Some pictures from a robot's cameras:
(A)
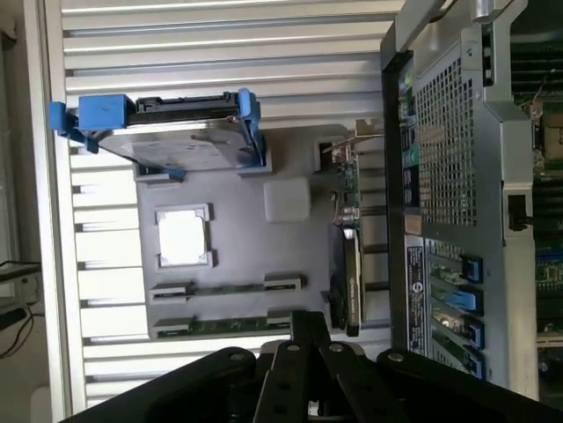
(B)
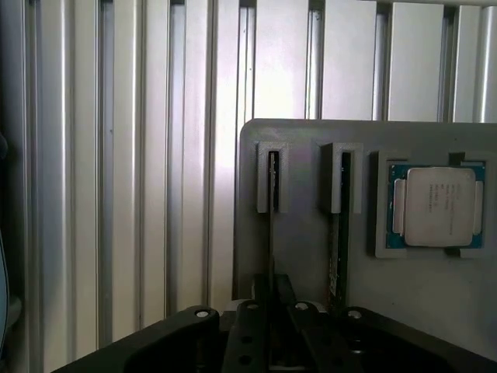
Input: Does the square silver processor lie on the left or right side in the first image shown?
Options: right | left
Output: left
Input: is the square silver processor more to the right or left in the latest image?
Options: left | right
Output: right
